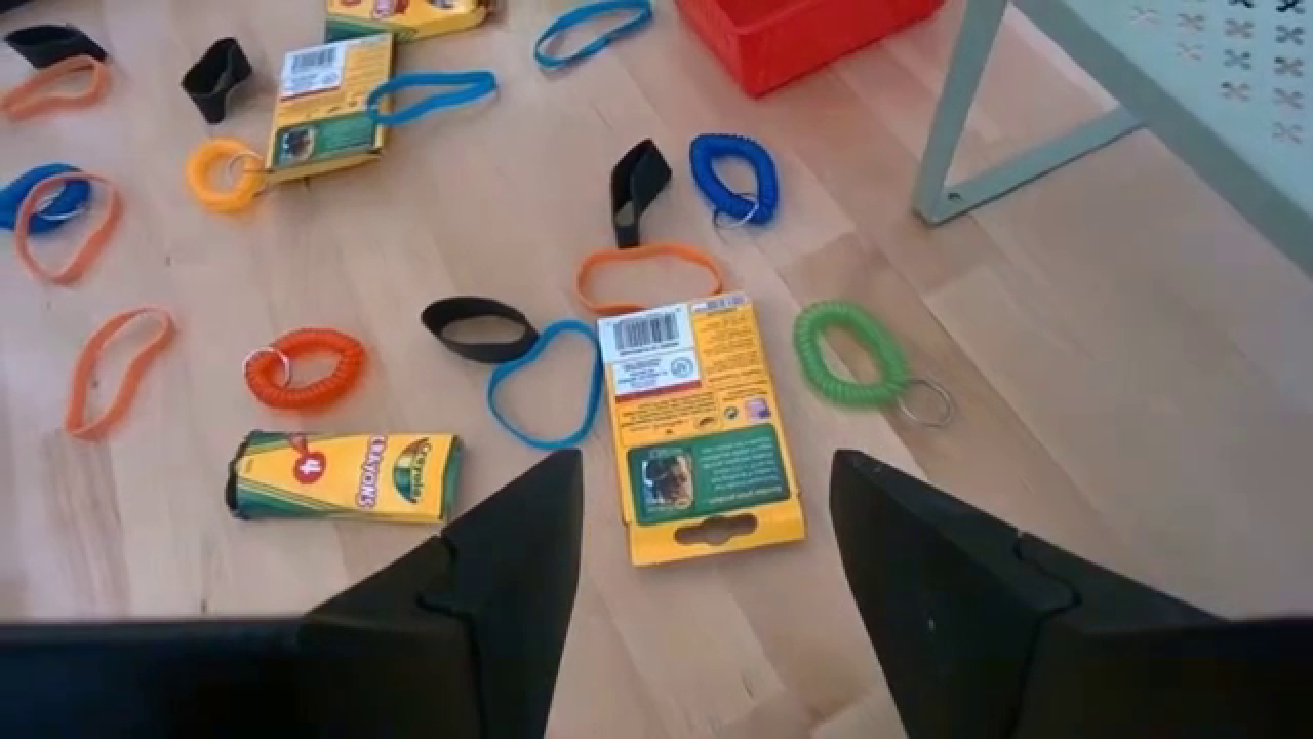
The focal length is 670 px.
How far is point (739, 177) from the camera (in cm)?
34.4
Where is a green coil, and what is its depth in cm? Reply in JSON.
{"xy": [831, 315], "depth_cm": 30.4}
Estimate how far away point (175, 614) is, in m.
0.29
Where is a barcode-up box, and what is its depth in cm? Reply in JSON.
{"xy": [708, 481], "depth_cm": 27.1}
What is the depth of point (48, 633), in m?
0.03
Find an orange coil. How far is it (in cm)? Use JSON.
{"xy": [308, 341], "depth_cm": 33.3}
